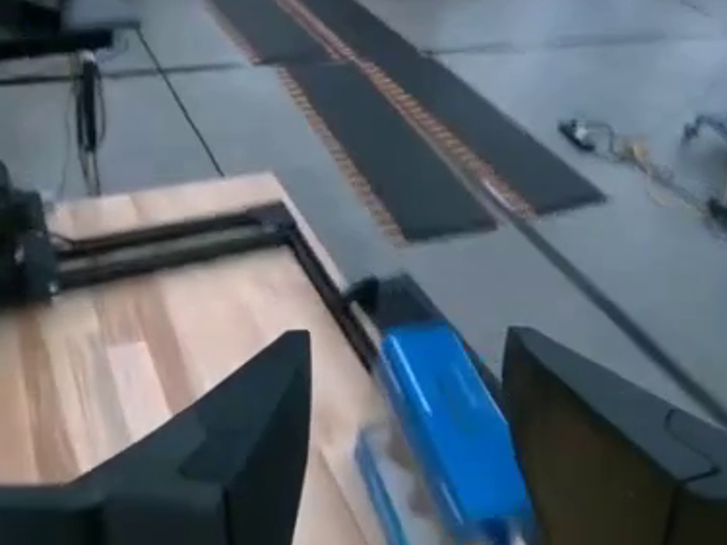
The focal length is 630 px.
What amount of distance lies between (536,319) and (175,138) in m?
1.624

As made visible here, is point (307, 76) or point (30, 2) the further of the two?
point (307, 76)

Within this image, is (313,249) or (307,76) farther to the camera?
(307,76)

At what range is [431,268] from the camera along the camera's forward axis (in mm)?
2269

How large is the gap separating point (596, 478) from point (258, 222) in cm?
84.6

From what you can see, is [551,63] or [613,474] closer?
[613,474]

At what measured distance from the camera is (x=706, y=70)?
424.0 centimetres

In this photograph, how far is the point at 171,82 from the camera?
9.646 ft

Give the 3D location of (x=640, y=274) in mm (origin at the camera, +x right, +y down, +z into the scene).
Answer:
(1078, 6, 2471)

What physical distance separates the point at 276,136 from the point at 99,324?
6.901ft

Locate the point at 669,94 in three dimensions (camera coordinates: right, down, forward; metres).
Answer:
(1.867, -1.090, 3.827)

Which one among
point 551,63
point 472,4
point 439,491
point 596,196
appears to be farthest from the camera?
point 472,4

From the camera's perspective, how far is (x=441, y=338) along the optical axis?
22.02 inches

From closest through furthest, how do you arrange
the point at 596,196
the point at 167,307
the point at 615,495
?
the point at 615,495, the point at 167,307, the point at 596,196

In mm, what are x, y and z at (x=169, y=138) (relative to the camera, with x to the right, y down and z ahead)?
(-817, -565, 2614)

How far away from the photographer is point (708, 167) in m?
3.214

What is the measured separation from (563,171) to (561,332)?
1.066 metres

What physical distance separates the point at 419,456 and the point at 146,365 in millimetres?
353

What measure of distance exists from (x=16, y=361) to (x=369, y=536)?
1.372 ft

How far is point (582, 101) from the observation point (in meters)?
3.533

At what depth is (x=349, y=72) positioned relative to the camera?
3300 millimetres

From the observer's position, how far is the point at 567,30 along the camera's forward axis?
4358 millimetres

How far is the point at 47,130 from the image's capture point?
8.307 feet
